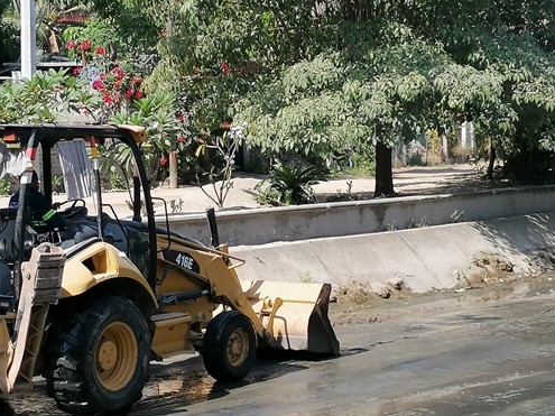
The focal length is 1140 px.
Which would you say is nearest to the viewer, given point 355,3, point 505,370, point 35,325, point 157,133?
point 35,325

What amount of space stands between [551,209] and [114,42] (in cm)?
1124

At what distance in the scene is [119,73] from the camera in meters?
23.9

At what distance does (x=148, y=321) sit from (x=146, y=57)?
18.0 meters

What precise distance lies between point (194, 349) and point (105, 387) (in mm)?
1921

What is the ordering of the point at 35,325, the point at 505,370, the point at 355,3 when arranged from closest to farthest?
the point at 35,325, the point at 505,370, the point at 355,3

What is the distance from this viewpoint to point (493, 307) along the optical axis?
16573mm

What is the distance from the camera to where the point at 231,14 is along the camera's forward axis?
21150 mm

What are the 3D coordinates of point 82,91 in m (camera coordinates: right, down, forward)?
(-3.30, -1.97, 19.34)

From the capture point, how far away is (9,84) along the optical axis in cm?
1868

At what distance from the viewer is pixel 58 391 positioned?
30.2 ft

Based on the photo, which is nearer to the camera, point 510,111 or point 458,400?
point 458,400

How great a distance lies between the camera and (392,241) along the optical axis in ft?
62.6

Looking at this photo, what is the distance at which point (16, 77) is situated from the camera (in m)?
29.5

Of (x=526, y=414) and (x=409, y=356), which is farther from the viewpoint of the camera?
(x=409, y=356)

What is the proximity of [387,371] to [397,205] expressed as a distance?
8.70 meters

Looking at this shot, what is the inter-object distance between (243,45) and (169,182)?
9.09 meters

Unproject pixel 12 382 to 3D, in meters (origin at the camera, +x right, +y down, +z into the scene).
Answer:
(-2.08, 1.38, 8.89)

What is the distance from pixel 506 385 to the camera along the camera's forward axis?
34.5 feet

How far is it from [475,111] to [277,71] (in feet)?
12.4

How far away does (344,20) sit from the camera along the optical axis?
21407 millimetres

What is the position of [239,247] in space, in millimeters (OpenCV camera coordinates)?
(-565, 582, 16934)

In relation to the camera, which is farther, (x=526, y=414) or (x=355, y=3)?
(x=355, y=3)
